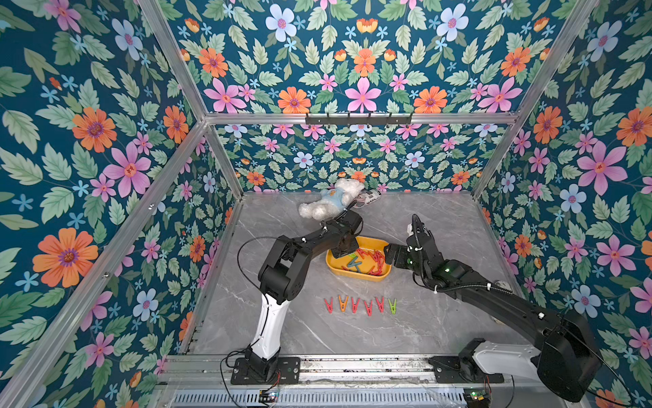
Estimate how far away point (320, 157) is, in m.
1.111
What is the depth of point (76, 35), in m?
0.528
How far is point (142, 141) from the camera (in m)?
0.695
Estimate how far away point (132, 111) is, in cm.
66.2
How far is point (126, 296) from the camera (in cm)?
65.0
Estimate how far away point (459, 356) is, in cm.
68.8
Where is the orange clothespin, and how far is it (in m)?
(343, 304), 0.873 m
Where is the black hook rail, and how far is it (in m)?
(328, 121), 0.939 m
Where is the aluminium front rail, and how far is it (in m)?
(189, 371), 0.765 m
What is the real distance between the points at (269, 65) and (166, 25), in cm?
29.9
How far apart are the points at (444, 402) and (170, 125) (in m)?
1.178
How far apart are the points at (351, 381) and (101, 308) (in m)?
0.668
